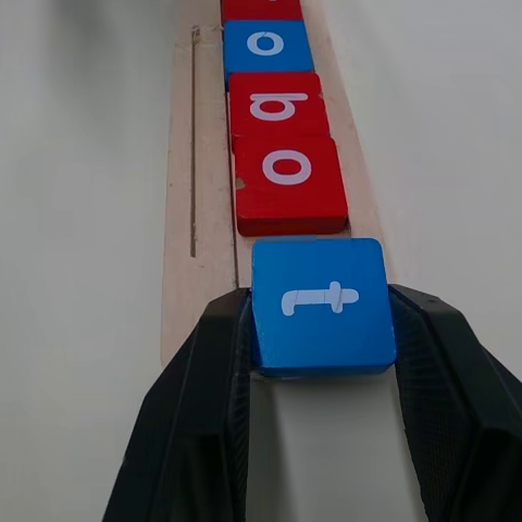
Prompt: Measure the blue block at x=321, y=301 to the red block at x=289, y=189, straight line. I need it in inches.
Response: 1.6 inches

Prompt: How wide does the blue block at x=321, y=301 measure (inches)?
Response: 1.1 inches

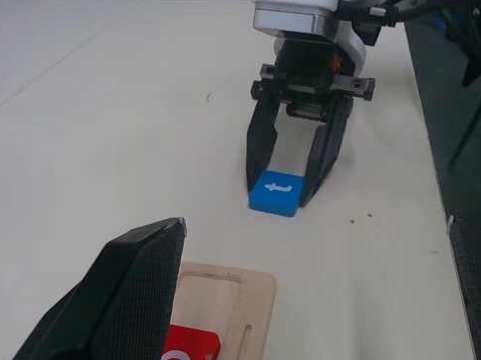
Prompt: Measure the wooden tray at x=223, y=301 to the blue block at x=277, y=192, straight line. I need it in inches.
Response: 3.2 inches

